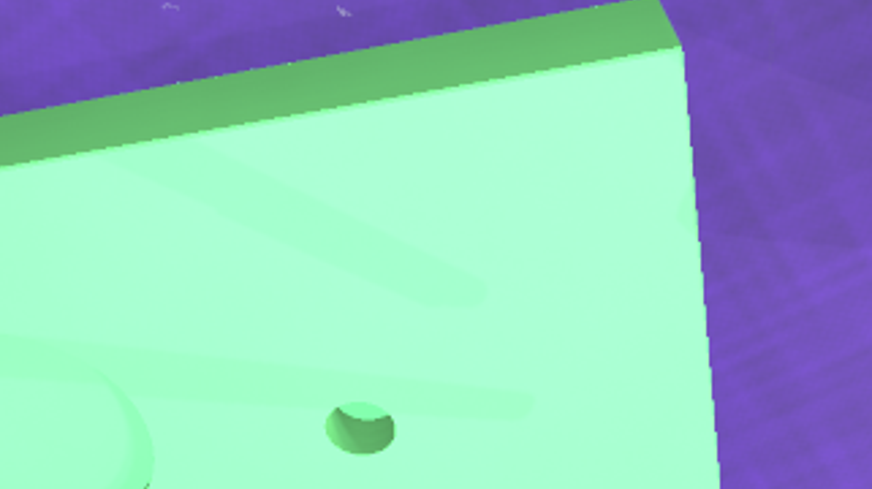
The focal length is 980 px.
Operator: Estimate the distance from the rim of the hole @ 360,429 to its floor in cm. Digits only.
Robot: 0.9
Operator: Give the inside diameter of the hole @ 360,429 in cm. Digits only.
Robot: 1.2
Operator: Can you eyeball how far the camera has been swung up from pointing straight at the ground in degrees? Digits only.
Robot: 32
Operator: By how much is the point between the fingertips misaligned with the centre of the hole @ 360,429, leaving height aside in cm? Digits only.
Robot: 2.6
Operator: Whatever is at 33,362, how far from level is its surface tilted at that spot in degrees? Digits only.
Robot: 0
